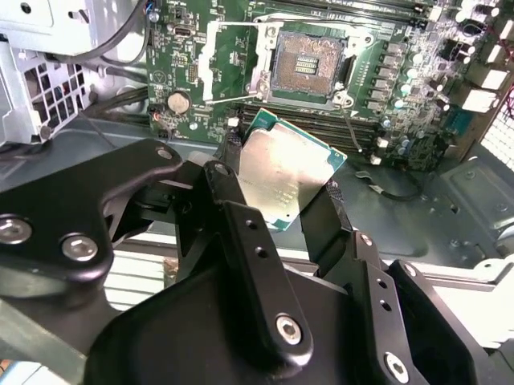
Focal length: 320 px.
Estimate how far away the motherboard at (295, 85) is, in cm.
27.7
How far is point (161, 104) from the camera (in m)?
0.308
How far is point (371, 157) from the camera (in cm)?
32.0
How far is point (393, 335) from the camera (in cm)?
7.6
